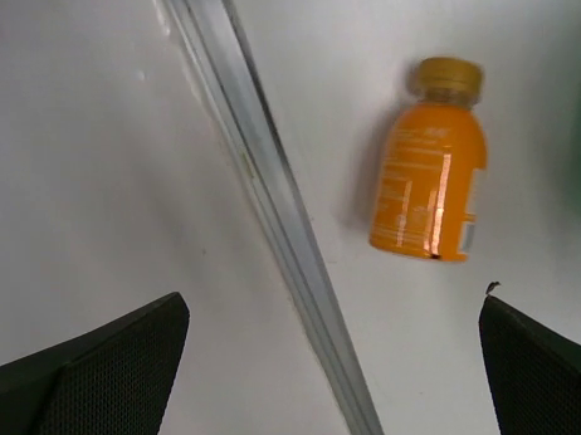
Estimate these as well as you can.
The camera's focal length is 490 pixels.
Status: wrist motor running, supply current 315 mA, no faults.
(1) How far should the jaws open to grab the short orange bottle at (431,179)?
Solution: About 6.0 centimeters.
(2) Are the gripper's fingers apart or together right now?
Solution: Apart, it's open
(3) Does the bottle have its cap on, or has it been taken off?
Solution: The bottle has its cap on.
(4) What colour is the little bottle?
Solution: Orange
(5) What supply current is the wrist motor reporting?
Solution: The wrist motor is reporting a supply current of 315 mA.
